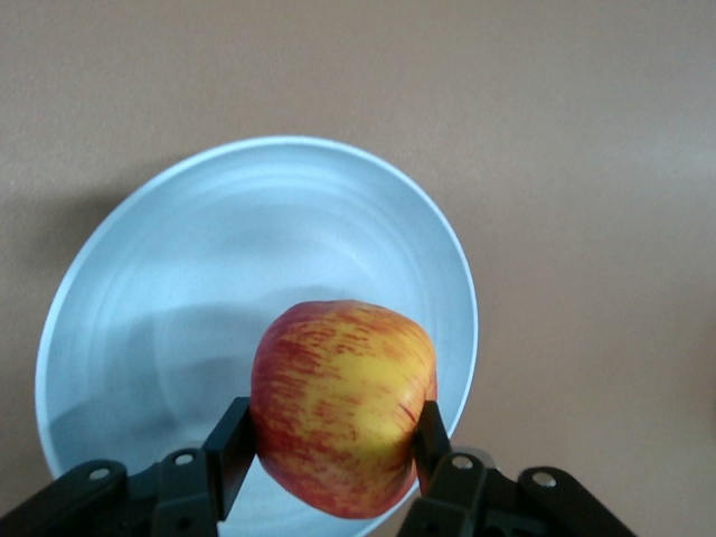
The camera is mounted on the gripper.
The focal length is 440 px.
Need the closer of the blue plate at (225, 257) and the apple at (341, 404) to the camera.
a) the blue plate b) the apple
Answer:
b
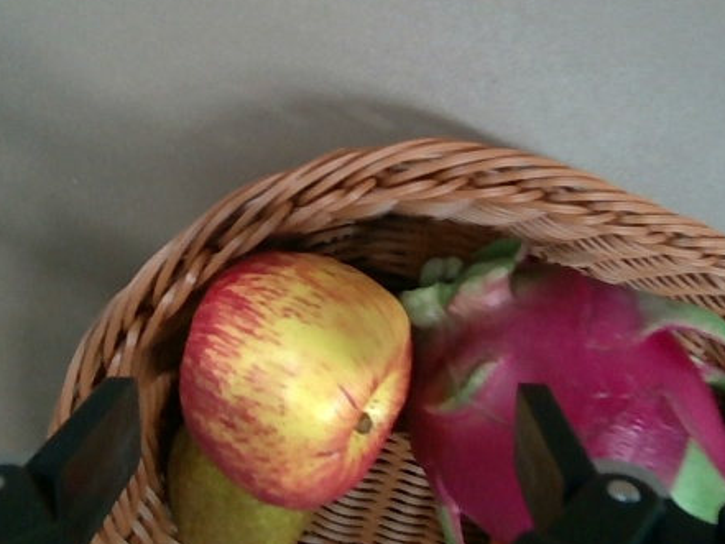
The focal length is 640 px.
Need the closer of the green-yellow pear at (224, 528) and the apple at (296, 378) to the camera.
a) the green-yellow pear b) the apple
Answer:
b
